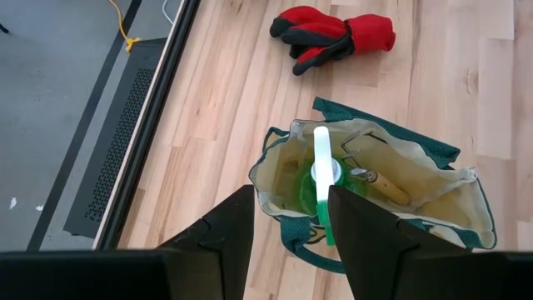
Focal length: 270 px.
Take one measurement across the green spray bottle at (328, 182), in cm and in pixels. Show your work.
True size ≈ 5.9 cm
Endpoints: (300, 202), (350, 168)
Size in pixels = √((350 - 300)² + (202 - 168)²) = 60 px
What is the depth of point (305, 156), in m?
0.268
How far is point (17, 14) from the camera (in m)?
1.776
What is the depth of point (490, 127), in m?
0.368
